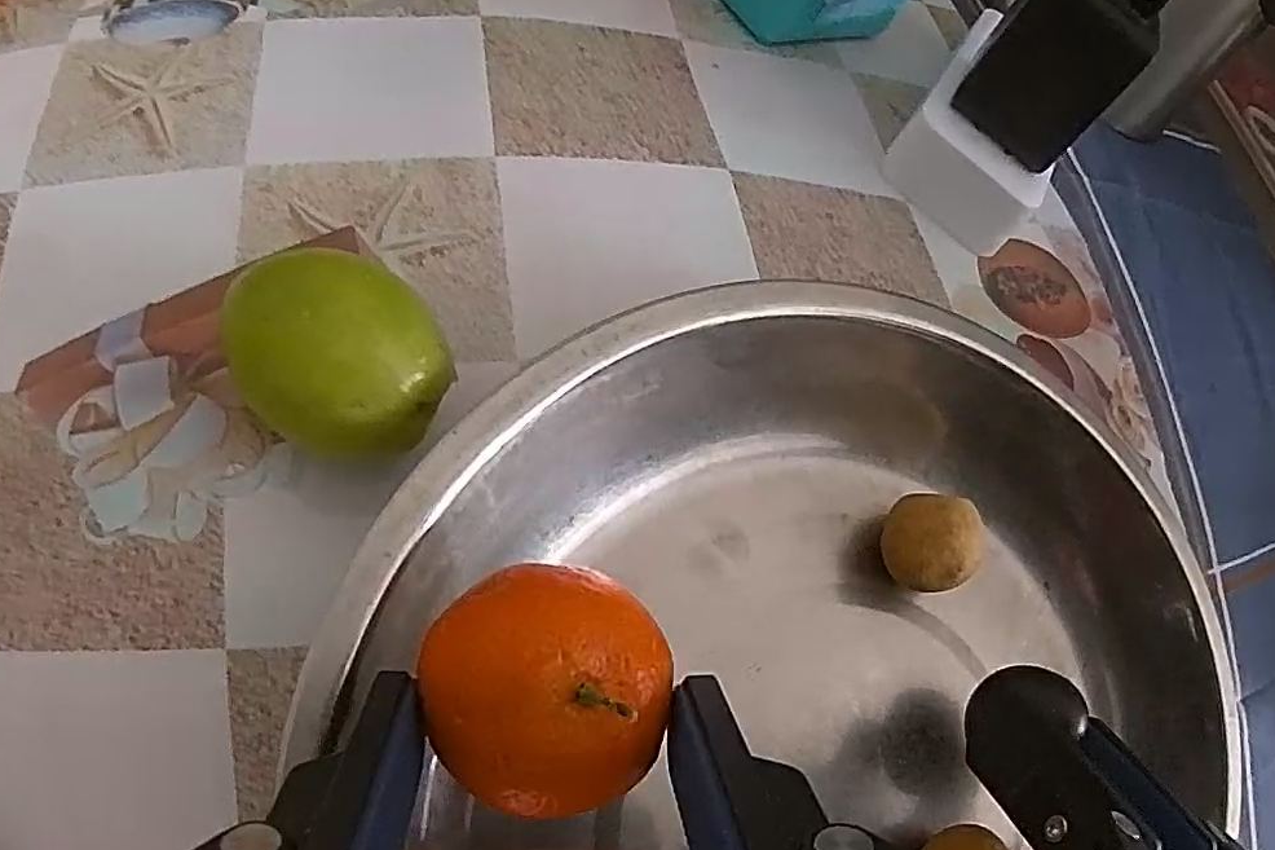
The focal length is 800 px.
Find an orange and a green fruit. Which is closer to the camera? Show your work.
Orange: at (541, 673), depth ≈ 10.6 cm
Green fruit: at (332, 347), depth ≈ 13.8 cm
Depths: 10.6 < 13.8
Answer: orange
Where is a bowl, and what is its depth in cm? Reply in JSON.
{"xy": [720, 445], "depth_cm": 17.3}
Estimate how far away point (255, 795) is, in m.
0.141
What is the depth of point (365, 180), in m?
0.188
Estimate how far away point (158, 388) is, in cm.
16.3
